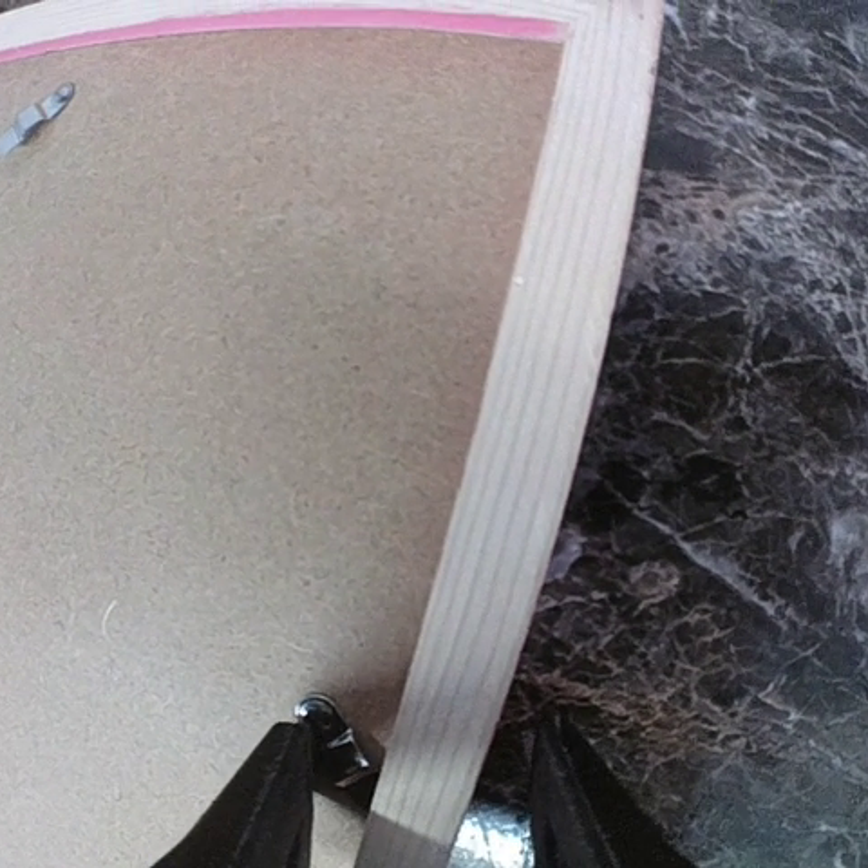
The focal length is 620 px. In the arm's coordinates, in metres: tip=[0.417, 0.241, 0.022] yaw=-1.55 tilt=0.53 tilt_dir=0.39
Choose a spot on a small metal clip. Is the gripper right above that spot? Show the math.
Small metal clip: at (49, 107)
Where the gripper would land: (423, 749)
Error right in the picture ≈ -0.095 m
Error up in the picture ≈ 0.137 m
Picture right, in the arm's axes = (cos(yaw), sin(yaw)) = (cos(-1.55), sin(-1.55)) = (0.021, -1.000)
Picture up, in the arm's axes = (-sin(yaw), cos(yaw)) = (1.000, 0.021)
Move = error right × picture right + error up × picture up = -0.095 × (0.021, -1.000) + 0.137 × (1.000, 0.021) = (0.135, 0.098) m
Target = tip + move = (0.417, 0.241) + (0.135, 0.098) = (0.552, 0.339) m
Length of the move = √(0.135² + 0.098²) = 0.167 m
Lined up (within 0.02 m)? 0.167 ≥ 0.02, so no
